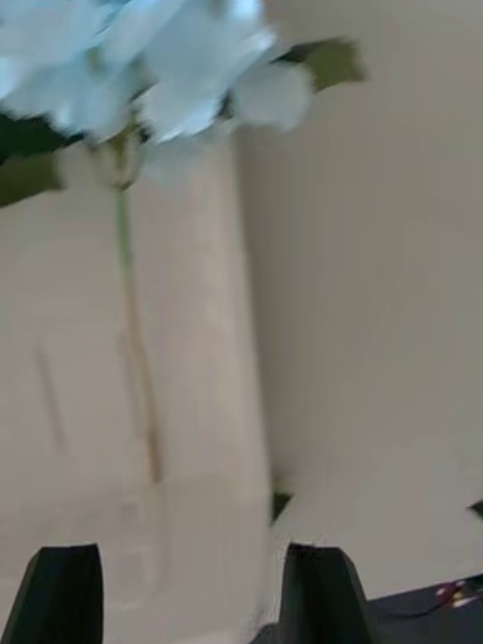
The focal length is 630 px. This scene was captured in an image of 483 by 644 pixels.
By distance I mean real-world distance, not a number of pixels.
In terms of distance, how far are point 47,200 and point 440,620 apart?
3.178 feet

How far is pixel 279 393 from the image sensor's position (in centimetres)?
41.6

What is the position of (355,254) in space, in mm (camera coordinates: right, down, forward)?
(70, -42, 392)

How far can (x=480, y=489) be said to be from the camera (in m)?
0.493

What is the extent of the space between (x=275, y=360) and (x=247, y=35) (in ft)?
0.762

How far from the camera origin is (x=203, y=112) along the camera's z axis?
0.699ft

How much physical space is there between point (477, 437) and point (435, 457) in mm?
34

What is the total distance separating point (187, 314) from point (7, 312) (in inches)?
4.04

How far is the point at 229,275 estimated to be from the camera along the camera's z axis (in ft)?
1.105

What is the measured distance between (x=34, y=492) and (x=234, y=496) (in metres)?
0.123

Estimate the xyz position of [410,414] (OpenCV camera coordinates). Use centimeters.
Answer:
(11.5, 6.2, 44.9)

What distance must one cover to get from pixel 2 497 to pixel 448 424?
303mm

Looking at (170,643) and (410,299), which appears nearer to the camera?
(170,643)

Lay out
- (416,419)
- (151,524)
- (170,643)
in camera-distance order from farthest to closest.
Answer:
(416,419) → (151,524) → (170,643)

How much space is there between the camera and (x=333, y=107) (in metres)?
0.352

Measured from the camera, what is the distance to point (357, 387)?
0.430 metres

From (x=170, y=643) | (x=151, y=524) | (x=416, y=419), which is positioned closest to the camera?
(x=170, y=643)

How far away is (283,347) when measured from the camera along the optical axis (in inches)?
15.91

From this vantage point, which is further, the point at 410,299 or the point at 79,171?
the point at 410,299

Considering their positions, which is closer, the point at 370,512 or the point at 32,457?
the point at 32,457

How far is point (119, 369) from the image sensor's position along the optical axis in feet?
1.227

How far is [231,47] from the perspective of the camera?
0.210 m

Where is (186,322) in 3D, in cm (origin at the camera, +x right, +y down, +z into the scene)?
(-3.3, -0.1, 37.2)
